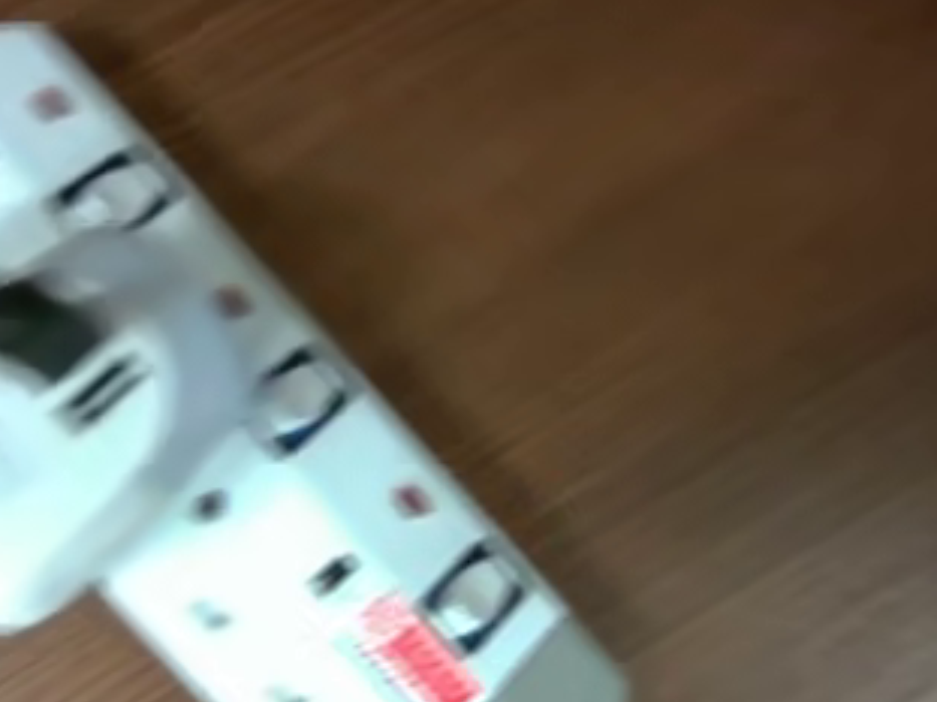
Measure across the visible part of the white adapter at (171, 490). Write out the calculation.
Real span ≈ 8.2 cm
Opposite edges: (18, 627), (333, 347)
Span in the image = √((333 − 18)² + (627 − 347)²) = 421 px
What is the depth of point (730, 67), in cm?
22.7
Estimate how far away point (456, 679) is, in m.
0.20
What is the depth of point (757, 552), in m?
0.23
